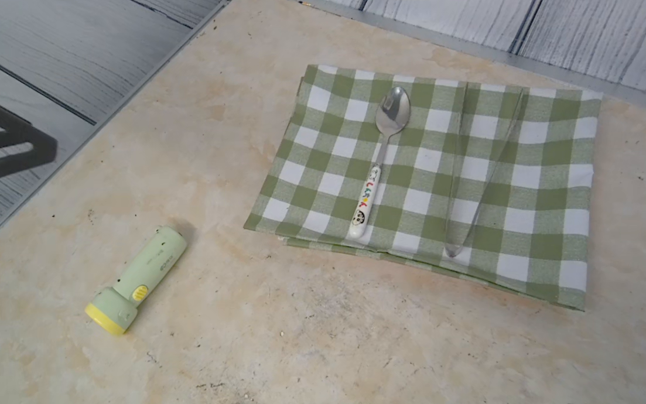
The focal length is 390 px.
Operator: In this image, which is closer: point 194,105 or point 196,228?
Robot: Point 196,228
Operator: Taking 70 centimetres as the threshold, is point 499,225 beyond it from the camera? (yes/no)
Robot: No
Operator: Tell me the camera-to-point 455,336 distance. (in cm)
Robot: 34.4 centimetres
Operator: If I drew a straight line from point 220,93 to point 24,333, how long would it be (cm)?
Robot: 37.4 centimetres
